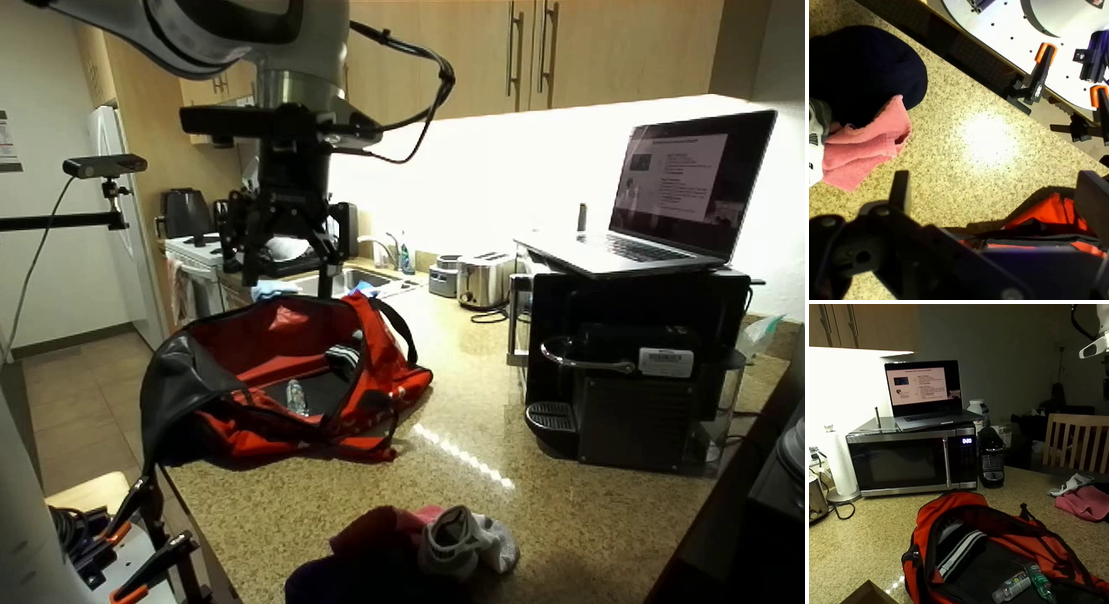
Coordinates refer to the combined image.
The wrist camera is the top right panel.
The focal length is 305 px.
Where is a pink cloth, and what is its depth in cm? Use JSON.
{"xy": [865, 150], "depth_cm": 46.9}
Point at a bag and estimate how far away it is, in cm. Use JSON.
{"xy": [1044, 214], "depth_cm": 52.0}
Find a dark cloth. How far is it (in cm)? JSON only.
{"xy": [852, 71], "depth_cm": 41.7}
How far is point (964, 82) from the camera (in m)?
0.514
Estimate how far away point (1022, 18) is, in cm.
50.7
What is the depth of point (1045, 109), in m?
1.000
